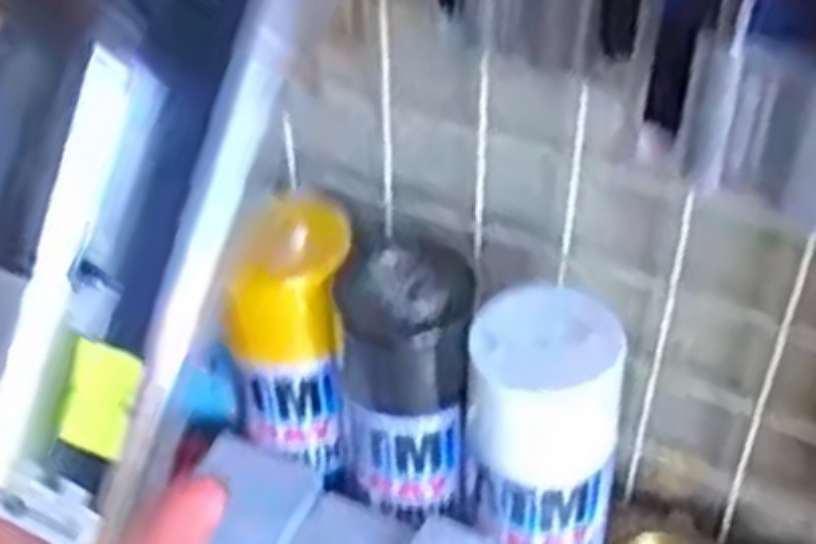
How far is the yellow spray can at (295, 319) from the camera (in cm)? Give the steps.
Opposite edges: (291, 194), (277, 454)
True span ≈ 12.6 cm
Span in pixels = √((291 - 277)² + (454 - 194)²) = 260 px
Focal length ≈ 1290 px
Depth = focal length · true span / span in pixels = 1290 · 12.6 / 260 = 62.5 cm
